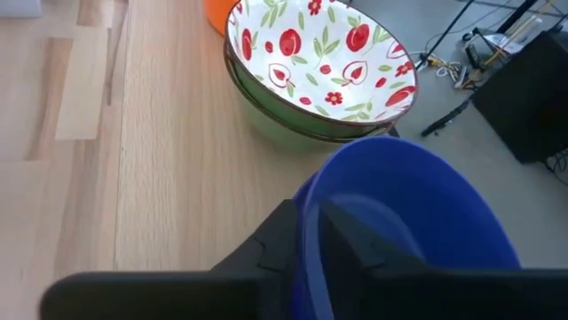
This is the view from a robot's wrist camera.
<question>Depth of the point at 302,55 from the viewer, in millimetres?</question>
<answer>222 millimetres</answer>
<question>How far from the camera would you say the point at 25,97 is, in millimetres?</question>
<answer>336 millimetres</answer>
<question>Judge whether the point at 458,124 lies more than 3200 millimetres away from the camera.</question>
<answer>no</answer>
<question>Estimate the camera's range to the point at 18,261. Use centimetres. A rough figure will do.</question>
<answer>25 centimetres</answer>
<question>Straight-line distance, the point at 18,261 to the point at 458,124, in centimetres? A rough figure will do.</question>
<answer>219 centimetres</answer>
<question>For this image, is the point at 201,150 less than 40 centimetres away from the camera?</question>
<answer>yes</answer>
